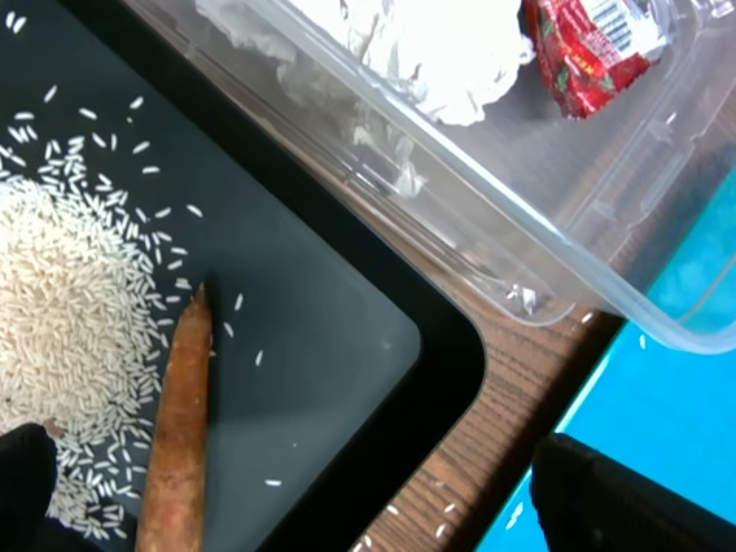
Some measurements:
In the gripper's frame, what is the left/right and up/down move toward the red wrapper at x=597, y=39? Answer in a sentence.
Lining the jaws up with the red wrapper at x=597, y=39 requires a translation of 12.9 cm to the right and 6.9 cm up.
Along the approach direction, how far is the black tray at x=333, y=418 past the fingertips? Answer in a sentence.
Only counting the approach direction, the black tray at x=333, y=418 is forward of the fingertip plane by 10.5 cm.
Which way, and how far, should the hand shift sideways to be centered on the black tray at x=333, y=418? Answer in a sentence.
The sideways correction needed to align the end effector with the black tray at x=333, y=418 is 1.8 cm to the right.
Where along the depth axis is the red wrapper at x=597, y=39, counting from the camera? Answer in a sentence.
The camera depth at the red wrapper at x=597, y=39 is 21.2 cm.
